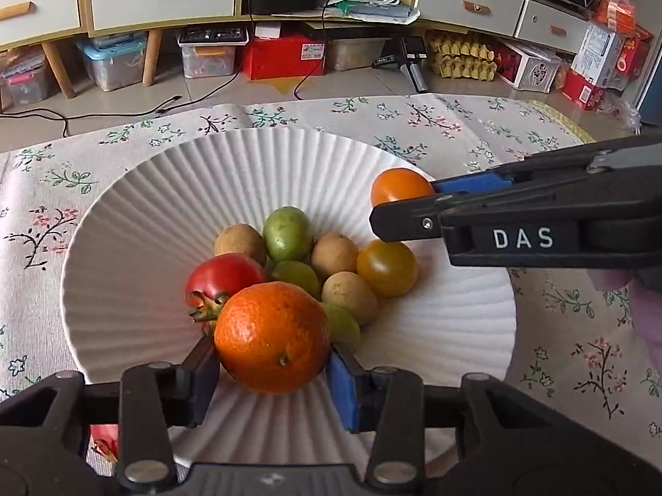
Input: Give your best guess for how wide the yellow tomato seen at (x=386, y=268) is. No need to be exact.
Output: The yellow tomato seen at (x=386, y=268) has a width of 26 millimeters.
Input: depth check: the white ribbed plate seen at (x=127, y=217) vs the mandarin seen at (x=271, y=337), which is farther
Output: Of the white ribbed plate seen at (x=127, y=217) and the mandarin seen at (x=271, y=337), the more remote from the camera is the white ribbed plate.
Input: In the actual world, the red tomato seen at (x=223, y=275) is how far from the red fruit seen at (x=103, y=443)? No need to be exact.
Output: The 3D distance between the red tomato seen at (x=223, y=275) and the red fruit seen at (x=103, y=443) comes to 85 millimeters.
